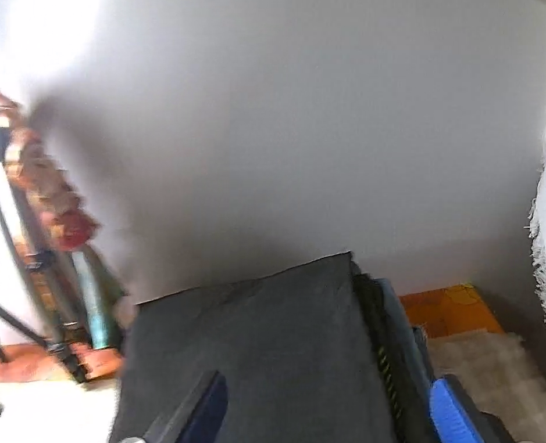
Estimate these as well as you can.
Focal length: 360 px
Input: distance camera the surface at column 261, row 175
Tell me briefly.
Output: The camera sees the surface at column 261, row 175 at a depth of 347 millimeters.
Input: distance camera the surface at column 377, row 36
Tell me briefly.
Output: The camera sees the surface at column 377, row 36 at a depth of 283 millimeters.
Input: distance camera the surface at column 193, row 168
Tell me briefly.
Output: The camera sees the surface at column 193, row 168 at a depth of 342 millimeters.
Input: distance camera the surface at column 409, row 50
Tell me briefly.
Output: The camera sees the surface at column 409, row 50 at a depth of 287 millimeters.
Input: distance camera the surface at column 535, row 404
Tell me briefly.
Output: The camera sees the surface at column 535, row 404 at a depth of 239 millimeters.
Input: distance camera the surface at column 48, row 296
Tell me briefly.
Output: The camera sees the surface at column 48, row 296 at a depth of 328 millimeters.
